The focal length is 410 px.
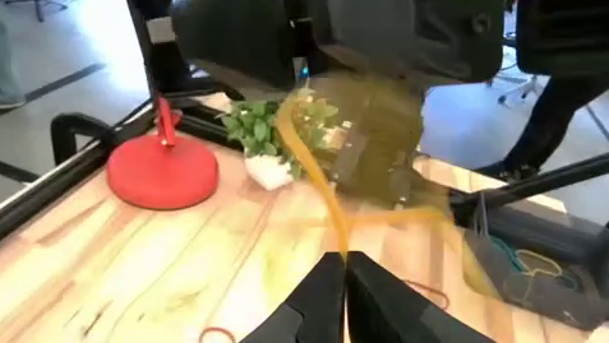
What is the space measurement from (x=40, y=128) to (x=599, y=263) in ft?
7.645

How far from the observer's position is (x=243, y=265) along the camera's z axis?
19.20 inches

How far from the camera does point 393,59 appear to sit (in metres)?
0.098

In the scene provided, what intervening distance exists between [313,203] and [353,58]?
20.84 inches

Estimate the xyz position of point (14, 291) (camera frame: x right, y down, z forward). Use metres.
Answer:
(-0.285, 0.118, 0.400)

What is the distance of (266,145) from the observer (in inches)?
20.78

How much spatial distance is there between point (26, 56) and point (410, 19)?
319.1cm

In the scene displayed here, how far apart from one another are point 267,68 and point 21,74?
292.4 cm

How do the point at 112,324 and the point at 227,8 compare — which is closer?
the point at 227,8

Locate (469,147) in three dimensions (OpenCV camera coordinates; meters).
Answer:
(1.110, -0.161, 2.780)

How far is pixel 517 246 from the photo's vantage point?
2.024 ft

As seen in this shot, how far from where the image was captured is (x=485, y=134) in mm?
2992

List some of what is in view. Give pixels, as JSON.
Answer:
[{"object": "thin yellow band", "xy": [321, 189]}]

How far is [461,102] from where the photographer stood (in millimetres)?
3446

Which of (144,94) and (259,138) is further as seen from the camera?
(144,94)

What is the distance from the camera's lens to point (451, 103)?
132.71 inches

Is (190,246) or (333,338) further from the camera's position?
(190,246)

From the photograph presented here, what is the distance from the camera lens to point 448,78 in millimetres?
122
